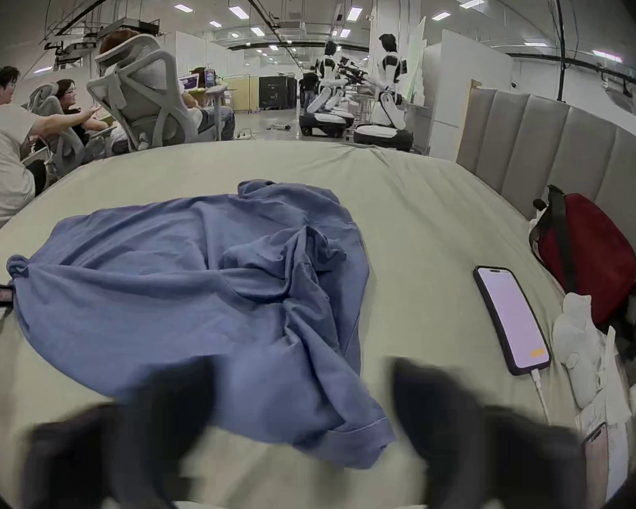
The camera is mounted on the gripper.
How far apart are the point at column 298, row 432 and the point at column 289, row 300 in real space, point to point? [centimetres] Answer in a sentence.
The straight-line distance between the point at column 298, row 432 and the point at column 289, row 300 is 10.8 centimetres.
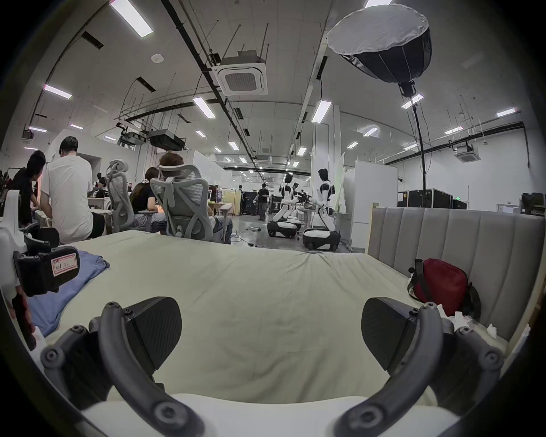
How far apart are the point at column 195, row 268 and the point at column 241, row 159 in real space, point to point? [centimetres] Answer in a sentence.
The straight-line distance between the point at column 195, row 268 and the point at column 241, row 159 is 767.7 centimetres.
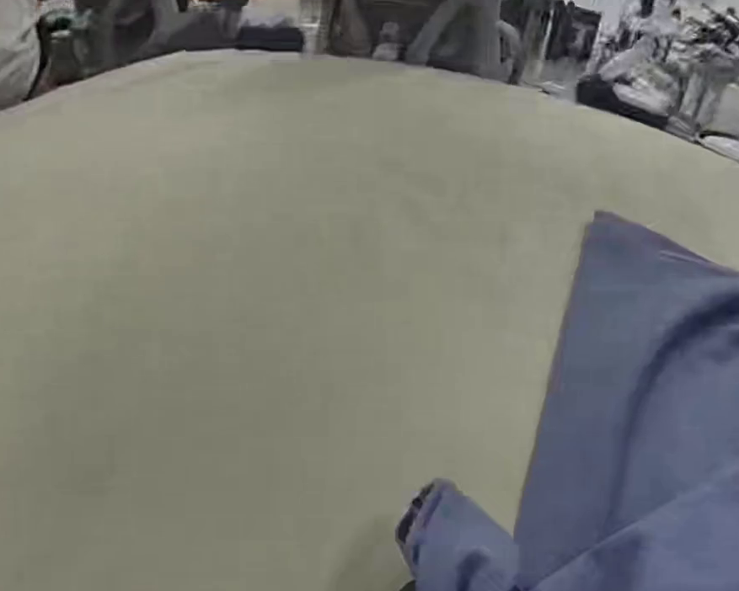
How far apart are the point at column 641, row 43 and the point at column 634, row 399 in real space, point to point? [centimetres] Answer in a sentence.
The straight-line distance between the point at column 641, row 43 and the point at column 634, row 399 is 372.2 centimetres.
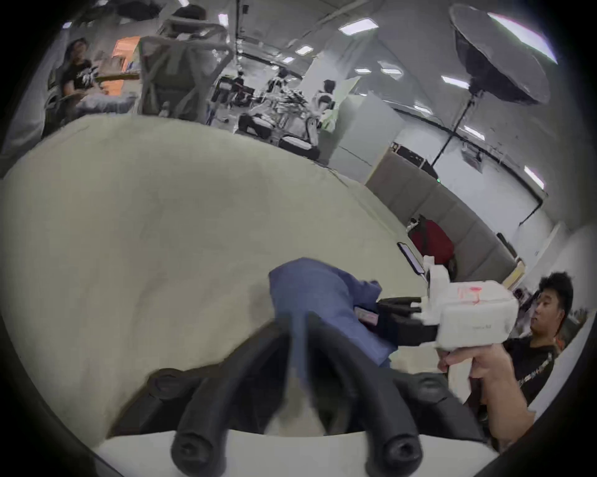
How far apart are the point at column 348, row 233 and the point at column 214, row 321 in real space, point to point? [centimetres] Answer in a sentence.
The straight-line distance between the point at column 348, row 233 and the point at column 214, row 321 is 40.3 centimetres.
